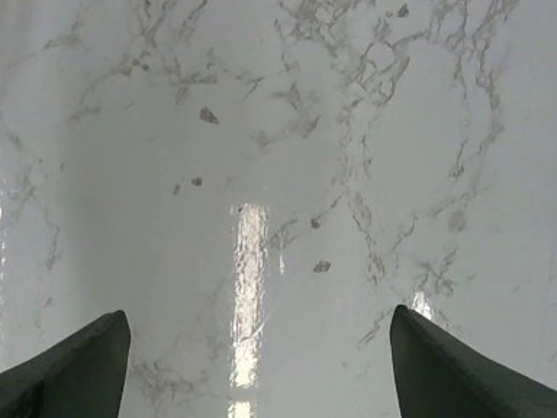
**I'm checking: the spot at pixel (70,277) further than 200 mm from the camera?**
yes

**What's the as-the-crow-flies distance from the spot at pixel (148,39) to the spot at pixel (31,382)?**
22.1 cm

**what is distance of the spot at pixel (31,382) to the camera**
9.2 cm

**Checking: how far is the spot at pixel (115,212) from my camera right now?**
28.2 cm

